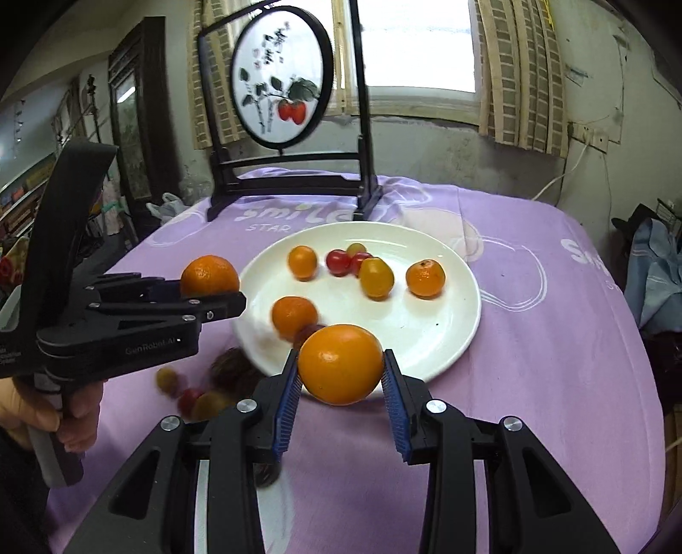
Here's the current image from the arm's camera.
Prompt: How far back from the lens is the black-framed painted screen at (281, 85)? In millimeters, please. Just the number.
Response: 343

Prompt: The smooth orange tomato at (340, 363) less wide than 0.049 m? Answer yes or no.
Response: yes

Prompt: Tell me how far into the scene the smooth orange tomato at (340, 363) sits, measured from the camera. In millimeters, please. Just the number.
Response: 103

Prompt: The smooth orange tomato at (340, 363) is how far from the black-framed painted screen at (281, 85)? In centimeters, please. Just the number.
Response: 46.4

